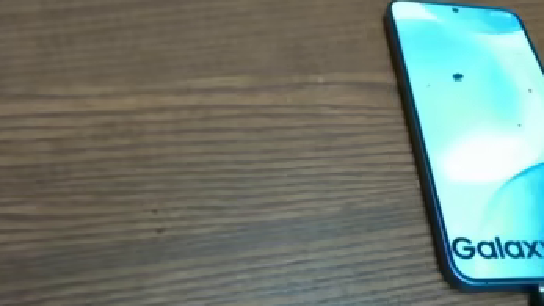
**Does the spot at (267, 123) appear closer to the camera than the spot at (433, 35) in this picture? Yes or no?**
Yes.

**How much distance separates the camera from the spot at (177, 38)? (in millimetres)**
238

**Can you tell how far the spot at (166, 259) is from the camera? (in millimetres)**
172

